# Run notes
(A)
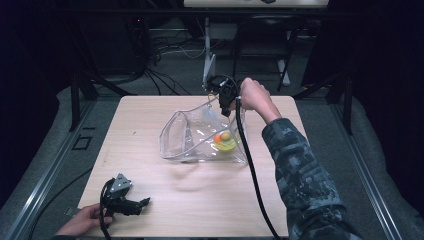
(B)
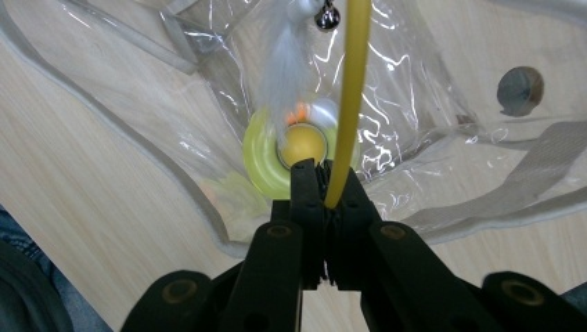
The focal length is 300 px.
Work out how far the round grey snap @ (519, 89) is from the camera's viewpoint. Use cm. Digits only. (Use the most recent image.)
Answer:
30.5
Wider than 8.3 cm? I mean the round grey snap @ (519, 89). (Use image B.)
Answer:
no
